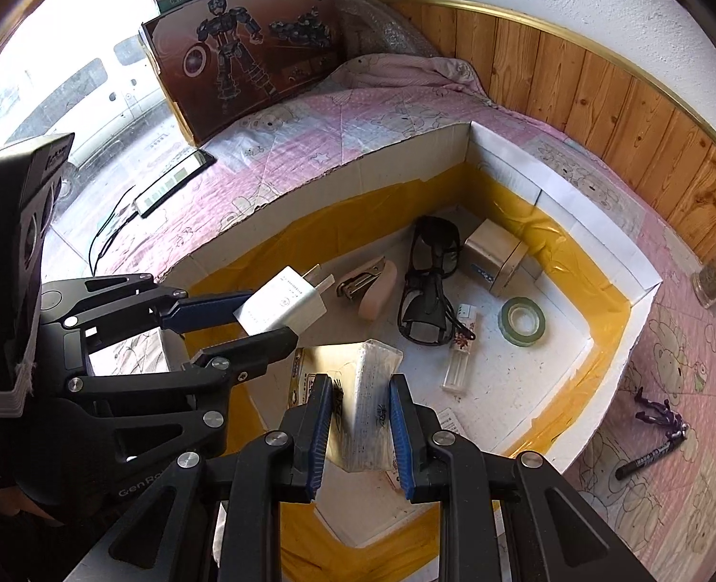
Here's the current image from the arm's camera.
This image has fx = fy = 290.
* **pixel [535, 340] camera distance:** 233 mm
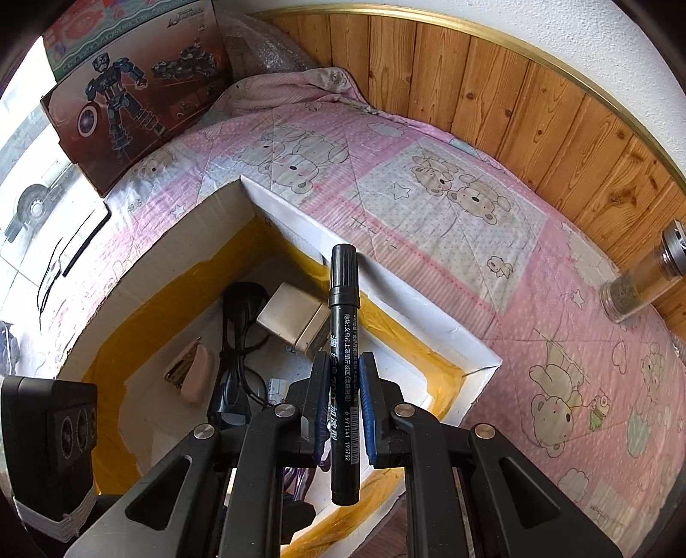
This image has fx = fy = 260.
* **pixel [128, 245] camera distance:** 317 mm
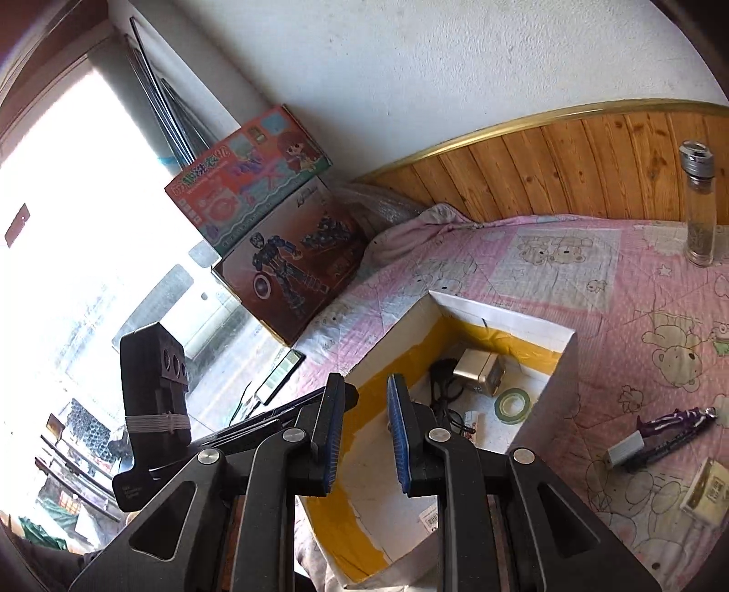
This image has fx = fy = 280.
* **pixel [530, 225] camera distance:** 538 mm
